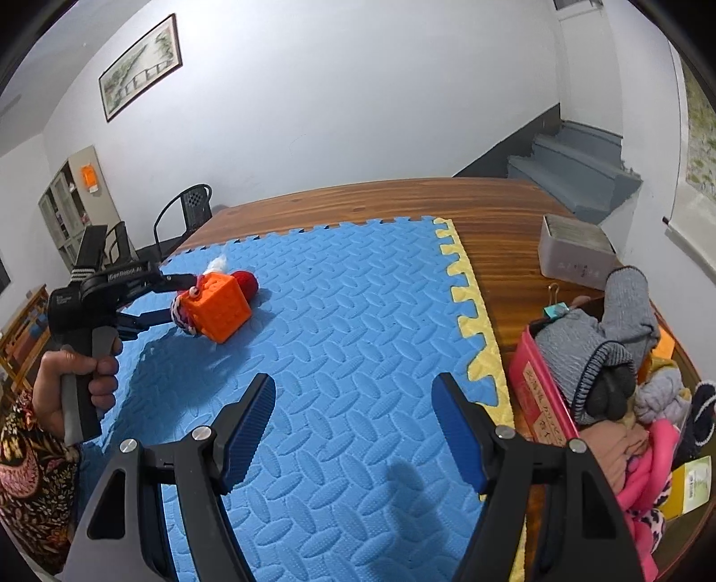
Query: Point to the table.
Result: (381, 197)
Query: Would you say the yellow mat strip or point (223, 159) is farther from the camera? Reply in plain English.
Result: Point (223, 159) is more distant.
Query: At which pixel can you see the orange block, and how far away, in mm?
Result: (223, 309), 263 millimeters
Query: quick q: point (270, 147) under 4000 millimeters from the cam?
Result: yes
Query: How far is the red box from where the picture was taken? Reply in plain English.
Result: 148 millimeters from the camera.
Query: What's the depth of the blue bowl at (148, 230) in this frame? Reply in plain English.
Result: This photo doesn't show any blue bowl.
